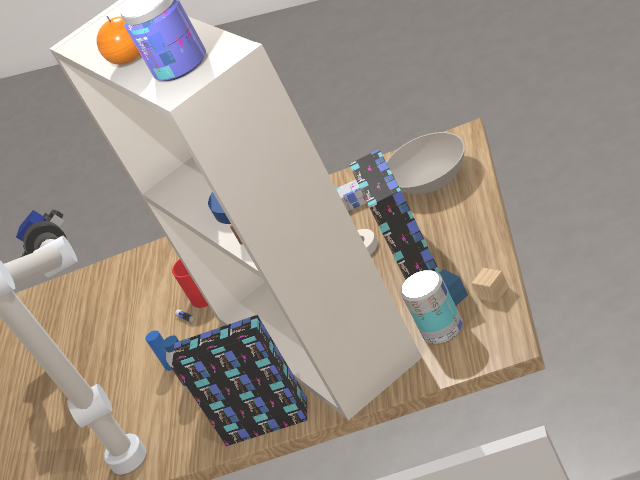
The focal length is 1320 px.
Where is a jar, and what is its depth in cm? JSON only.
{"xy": [163, 37], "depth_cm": 186.6}
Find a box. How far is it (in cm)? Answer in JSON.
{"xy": [392, 214], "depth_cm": 230.3}
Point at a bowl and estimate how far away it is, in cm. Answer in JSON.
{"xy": [427, 162], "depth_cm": 266.8}
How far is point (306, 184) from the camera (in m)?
1.999
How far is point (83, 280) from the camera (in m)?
2.886
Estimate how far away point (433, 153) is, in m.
2.666
